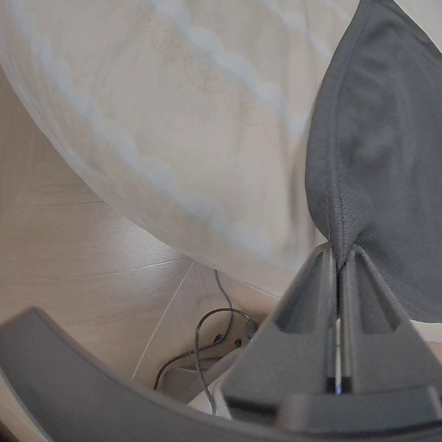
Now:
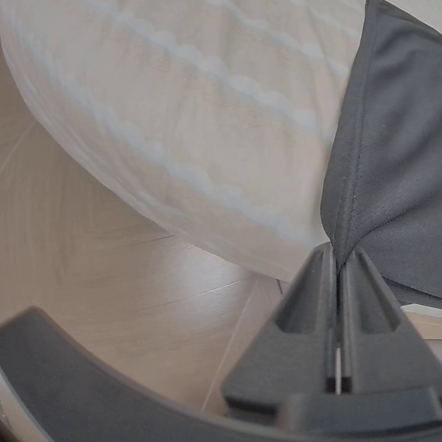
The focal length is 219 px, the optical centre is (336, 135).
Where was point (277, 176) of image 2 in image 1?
[219, 157]
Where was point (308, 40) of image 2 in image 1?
[293, 8]
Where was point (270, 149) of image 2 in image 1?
[217, 121]
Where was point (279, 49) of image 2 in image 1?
[257, 9]
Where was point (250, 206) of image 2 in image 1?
[181, 189]
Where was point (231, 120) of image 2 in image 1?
[177, 76]
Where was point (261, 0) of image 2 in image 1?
out of view
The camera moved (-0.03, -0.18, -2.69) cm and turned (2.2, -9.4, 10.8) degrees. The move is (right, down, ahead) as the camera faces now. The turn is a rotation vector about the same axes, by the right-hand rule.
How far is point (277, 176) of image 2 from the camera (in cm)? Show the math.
Same point in image 1: (219, 157)
Lens distortion: too large to triangulate
Depth by eye: about 13.6 cm
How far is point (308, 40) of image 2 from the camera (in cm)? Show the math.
Same point in image 1: (293, 8)
Lens distortion: too large to triangulate
Depth by eye: about 21.0 cm
